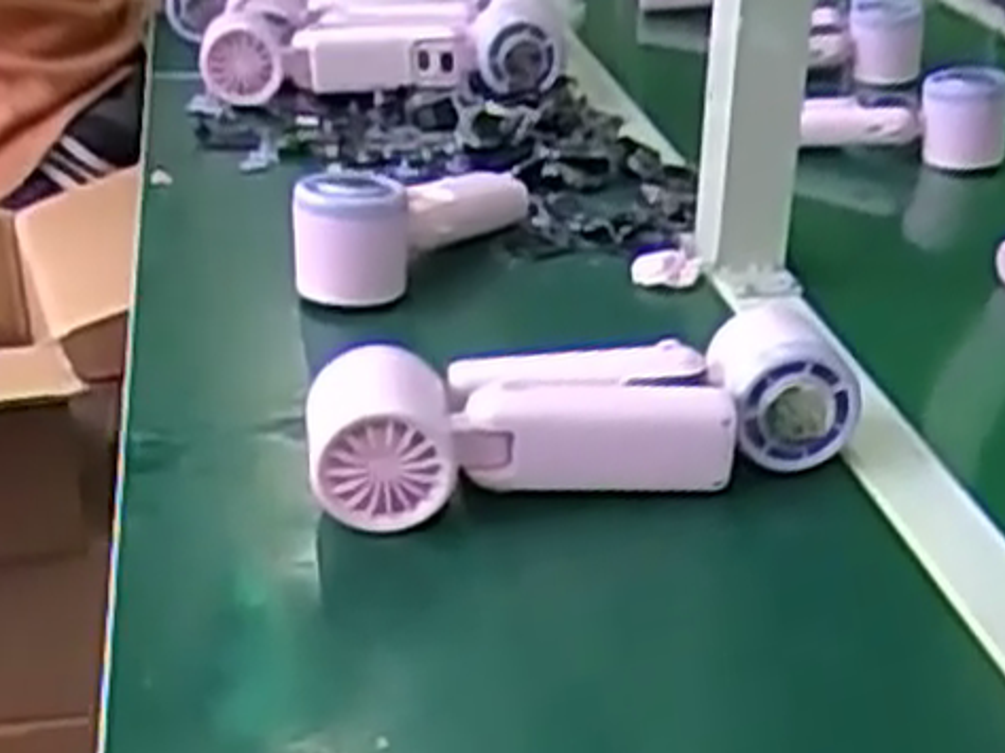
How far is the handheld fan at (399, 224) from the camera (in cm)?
82.2
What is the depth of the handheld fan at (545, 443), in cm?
61.5
